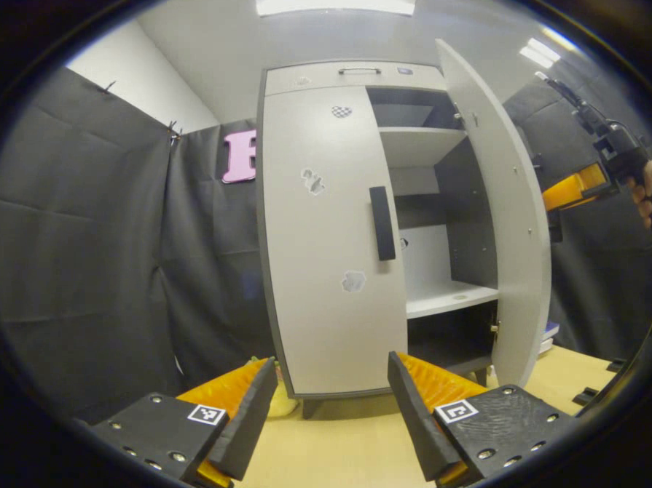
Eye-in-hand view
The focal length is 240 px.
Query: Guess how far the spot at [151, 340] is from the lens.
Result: 26.8 inches
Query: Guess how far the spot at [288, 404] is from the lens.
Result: 21.3 inches
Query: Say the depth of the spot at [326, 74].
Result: 18.6 inches
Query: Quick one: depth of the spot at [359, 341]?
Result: 17.1 inches
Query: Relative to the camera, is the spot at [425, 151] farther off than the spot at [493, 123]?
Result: Yes
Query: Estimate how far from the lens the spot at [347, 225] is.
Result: 17.5 inches
